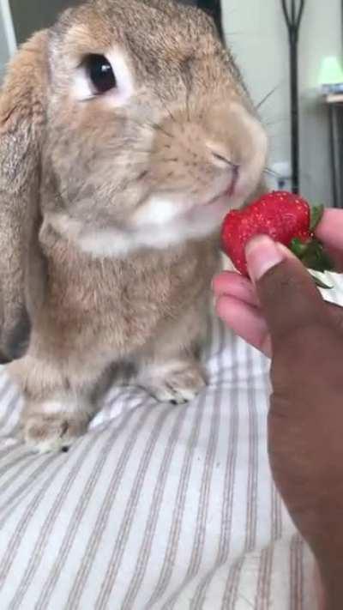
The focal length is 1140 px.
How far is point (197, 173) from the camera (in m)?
0.498
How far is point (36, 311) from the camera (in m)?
0.604
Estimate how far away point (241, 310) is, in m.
0.477
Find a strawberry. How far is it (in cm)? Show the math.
Location: (278, 226)
Edge pixels: (223, 225), (313, 232)
Apparent size = √((313 − 223)² + (232 − 225)²) = 90 px
Physical size ≈ 3.6 cm
Depth = focal length × physical size ÷ apparent size = 1140 × 3.6 ÷ 90 = 45.6 cm
